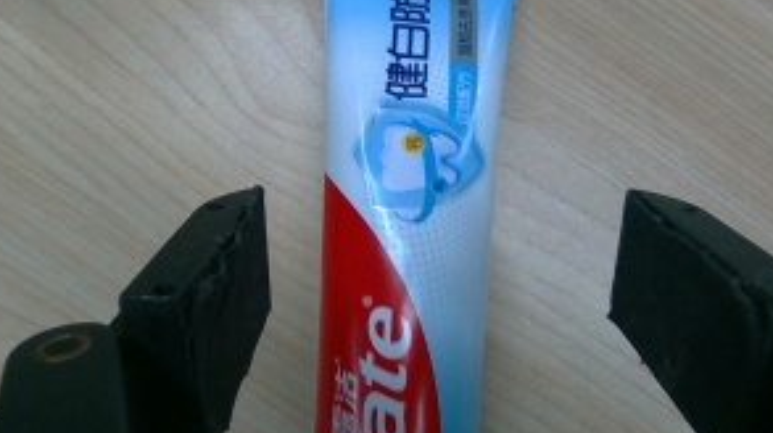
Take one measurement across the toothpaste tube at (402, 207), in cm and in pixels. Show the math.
True size: about 4.1 cm
Edge pixels: (327, 207), (493, 209)
Size in pixels = sqrt((493 - 327)^2 + (209 - 207)^2) = 166 px
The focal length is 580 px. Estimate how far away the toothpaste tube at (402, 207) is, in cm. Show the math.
Distance from the camera = focal length * true size / size in pixels = 580 * 4.1 / 166 = 14.3 cm
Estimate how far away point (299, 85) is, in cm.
16.3
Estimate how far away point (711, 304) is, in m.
0.074
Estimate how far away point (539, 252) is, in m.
0.159
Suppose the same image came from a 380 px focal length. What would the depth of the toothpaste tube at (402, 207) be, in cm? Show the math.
Distance from the camera = focal length * true size / size in pixels = 380 * 4.1 / 166 = 9.4 cm
